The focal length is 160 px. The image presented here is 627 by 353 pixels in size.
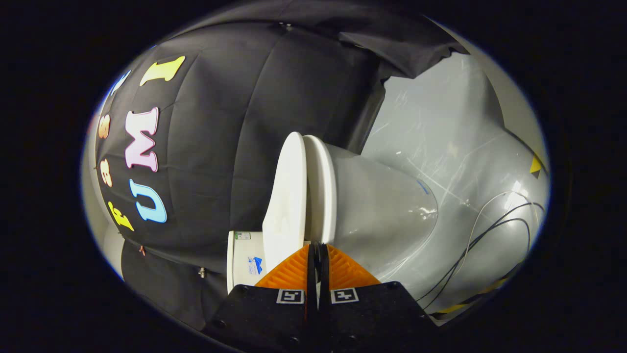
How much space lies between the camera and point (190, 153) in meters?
0.533

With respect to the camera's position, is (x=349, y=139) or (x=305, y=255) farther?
(x=349, y=139)

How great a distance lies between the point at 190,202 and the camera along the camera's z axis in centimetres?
63.3

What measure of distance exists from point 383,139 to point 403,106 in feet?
0.650

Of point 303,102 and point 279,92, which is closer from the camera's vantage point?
point 279,92

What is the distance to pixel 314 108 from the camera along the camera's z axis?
62.1 cm

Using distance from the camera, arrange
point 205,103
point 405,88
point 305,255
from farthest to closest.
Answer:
point 405,88
point 205,103
point 305,255

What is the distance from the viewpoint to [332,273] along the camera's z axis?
3.55 inches

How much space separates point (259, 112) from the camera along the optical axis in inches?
22.09

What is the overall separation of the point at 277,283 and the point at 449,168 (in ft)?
1.677

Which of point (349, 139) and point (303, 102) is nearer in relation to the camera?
point (303, 102)

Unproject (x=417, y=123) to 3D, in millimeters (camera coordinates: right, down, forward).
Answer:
(369, -253, 477)

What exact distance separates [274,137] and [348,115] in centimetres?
35.5

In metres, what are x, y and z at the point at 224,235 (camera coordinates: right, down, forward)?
(-0.554, 0.353, 0.791)

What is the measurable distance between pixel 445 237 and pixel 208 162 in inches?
36.15

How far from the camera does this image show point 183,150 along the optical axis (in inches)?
20.17

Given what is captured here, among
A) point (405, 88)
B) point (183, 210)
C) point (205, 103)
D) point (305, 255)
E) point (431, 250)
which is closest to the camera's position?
point (305, 255)

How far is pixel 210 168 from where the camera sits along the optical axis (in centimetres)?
60.1

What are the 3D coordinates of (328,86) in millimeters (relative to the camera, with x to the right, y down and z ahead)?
(48, -488, 583)

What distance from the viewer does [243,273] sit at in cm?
39.3

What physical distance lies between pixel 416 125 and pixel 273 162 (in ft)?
2.023

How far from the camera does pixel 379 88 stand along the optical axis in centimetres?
63.7

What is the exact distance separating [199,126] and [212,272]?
125.5 centimetres
